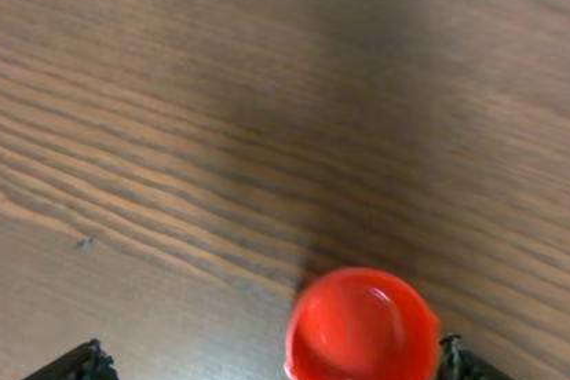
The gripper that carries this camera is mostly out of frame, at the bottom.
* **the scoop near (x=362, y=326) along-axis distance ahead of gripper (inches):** 4
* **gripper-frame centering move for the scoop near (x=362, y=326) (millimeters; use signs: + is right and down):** [+40, +67]
